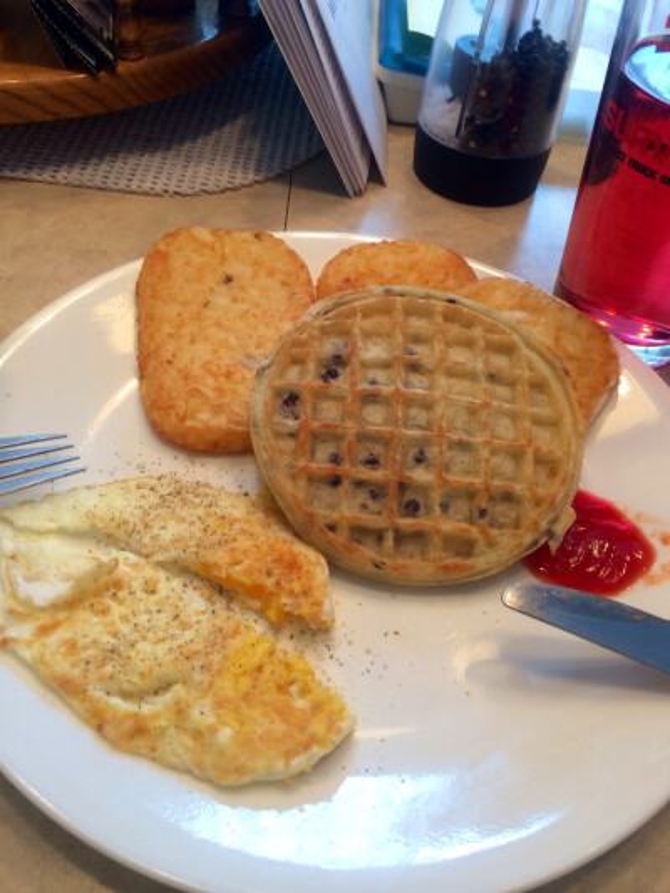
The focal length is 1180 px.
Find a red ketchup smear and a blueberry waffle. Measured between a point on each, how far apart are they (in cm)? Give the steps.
Red ketchup smear: pixel (595, 550), depth: about 35.2 cm
Blueberry waffle: pixel (416, 434), depth: about 35.4 cm
Offset across the image: about 6.4 cm
Depth offset = 35.4 - 35.2 = 0.2 cm
Straight-line distance = sqrt(offset across the image^2 + depth offset^2) = sqrt(6.4^2 + 0.2^2) = 6.4 cm
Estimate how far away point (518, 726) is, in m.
0.314
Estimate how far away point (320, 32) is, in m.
0.443
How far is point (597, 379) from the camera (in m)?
0.384
